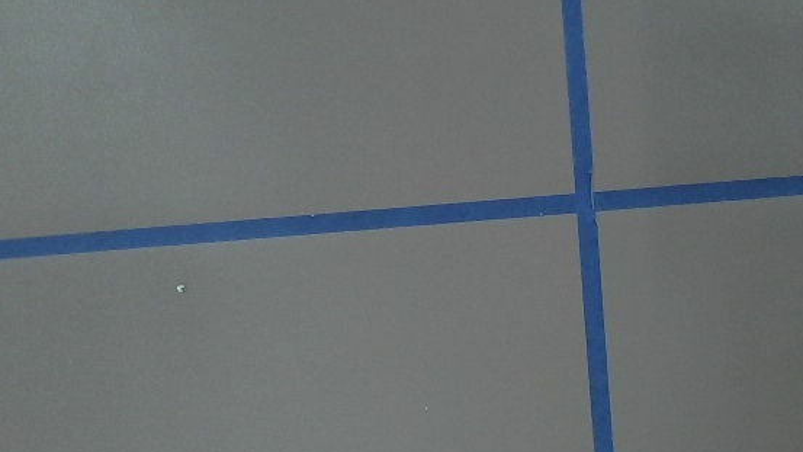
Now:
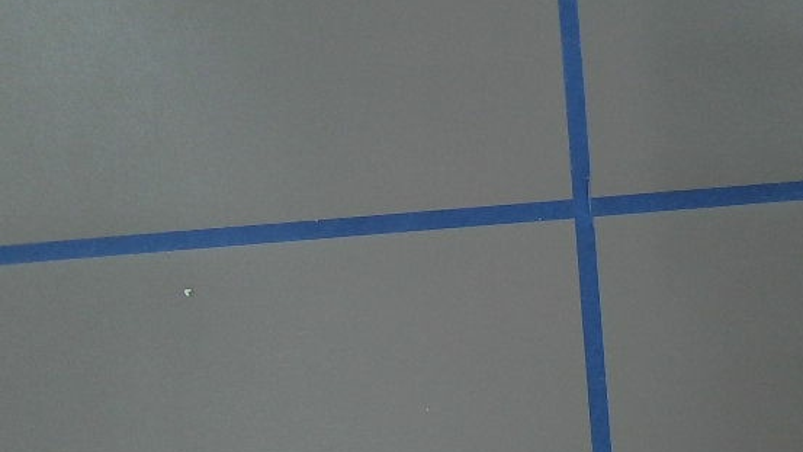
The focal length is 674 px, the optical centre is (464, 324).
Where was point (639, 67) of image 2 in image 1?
[643, 58]
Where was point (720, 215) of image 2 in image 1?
[725, 210]
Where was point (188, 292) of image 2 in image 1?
[180, 289]
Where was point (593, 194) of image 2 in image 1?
[595, 188]
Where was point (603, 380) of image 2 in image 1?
[605, 377]
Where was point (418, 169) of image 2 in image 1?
[417, 162]
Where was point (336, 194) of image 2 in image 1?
[332, 187]
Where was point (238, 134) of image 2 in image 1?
[232, 126]
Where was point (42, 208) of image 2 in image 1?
[31, 202]
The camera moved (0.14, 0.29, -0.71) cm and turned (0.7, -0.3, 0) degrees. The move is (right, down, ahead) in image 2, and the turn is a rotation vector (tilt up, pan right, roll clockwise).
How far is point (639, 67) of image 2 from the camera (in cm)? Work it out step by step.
In image 1: (643, 58)
Lens distortion: small
With the camera's turn undone = (643, 58) rotated by (-0.7, 0.3, 0) degrees = (646, 67)
Parallax in x = 646 - 639 = 7 px, too small to triangulate
Estimated depth: about 34.7 cm
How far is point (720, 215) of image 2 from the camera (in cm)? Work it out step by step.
In image 1: (725, 210)
Lens distortion: small
With the camera's turn undone = (725, 210) rotated by (-0.7, 0.3, 0) degrees = (729, 218)
Parallax in x = 729 - 720 = 9 px, too small to triangulate
Estimated depth: about 34.7 cm
